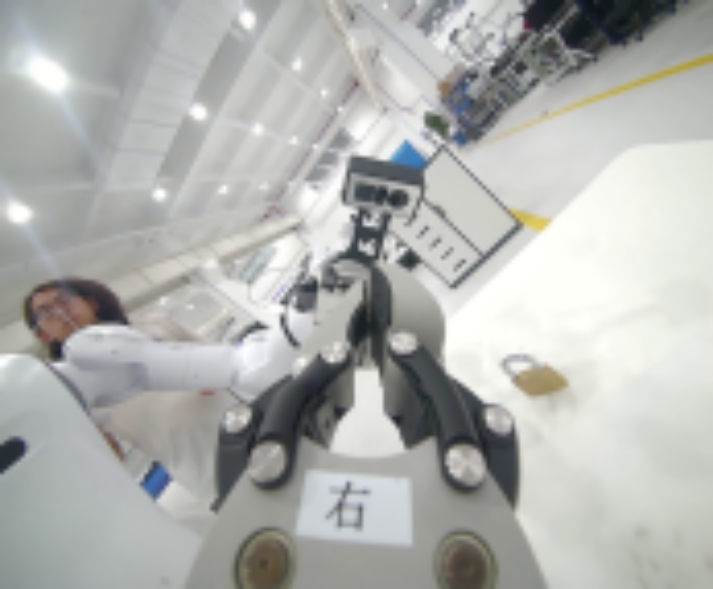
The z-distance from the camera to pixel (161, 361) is 1.6 feet.
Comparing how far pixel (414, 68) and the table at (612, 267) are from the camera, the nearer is the table at (612, 267).
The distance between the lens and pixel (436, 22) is 15.9 feet.
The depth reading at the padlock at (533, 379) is 0.9 feet.
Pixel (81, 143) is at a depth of 7.6 feet.
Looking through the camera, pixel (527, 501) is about 0.7 feet away.
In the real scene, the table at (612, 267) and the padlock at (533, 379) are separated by 0.5 feet, point to point.
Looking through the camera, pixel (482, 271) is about 6.9 feet away.
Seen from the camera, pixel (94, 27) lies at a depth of 5.8 feet.
